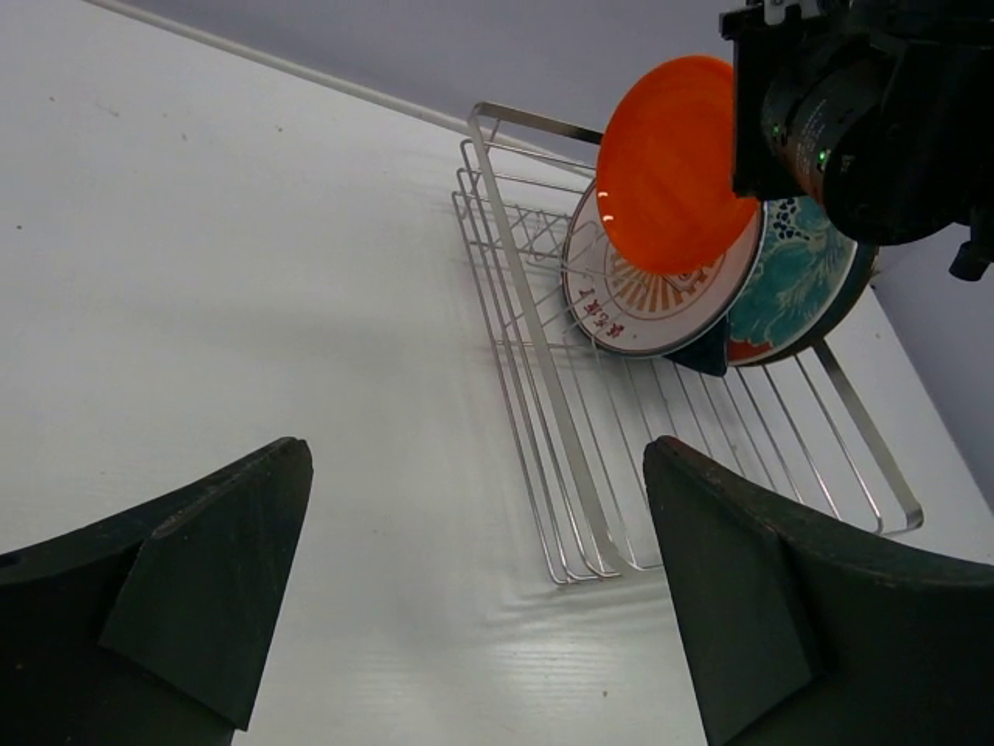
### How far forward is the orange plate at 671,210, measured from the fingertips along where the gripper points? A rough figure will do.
30 centimeters

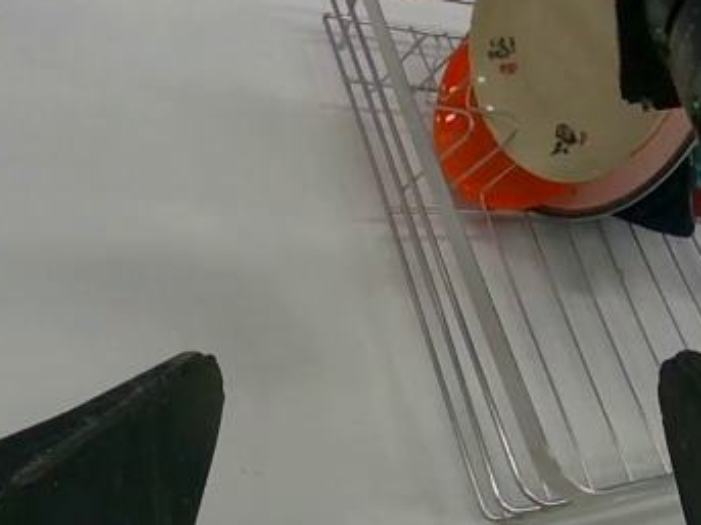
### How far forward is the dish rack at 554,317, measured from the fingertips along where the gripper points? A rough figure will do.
23 centimeters

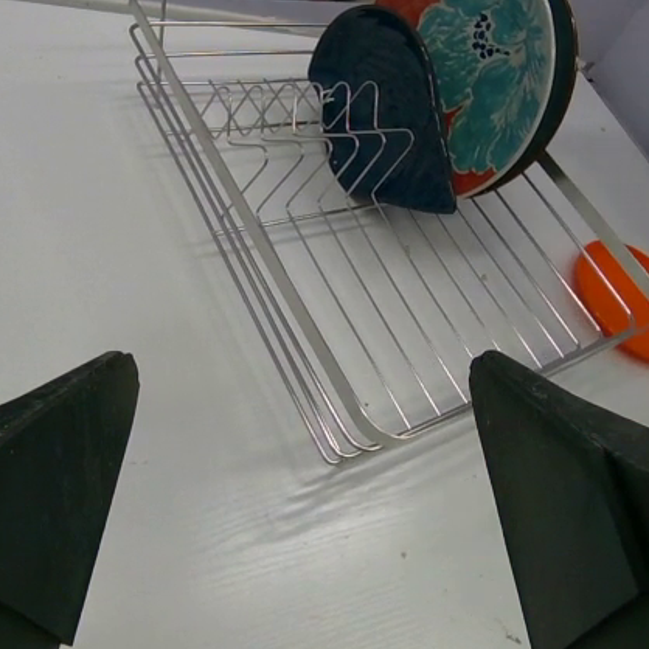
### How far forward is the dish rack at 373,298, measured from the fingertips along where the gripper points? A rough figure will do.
24 centimeters

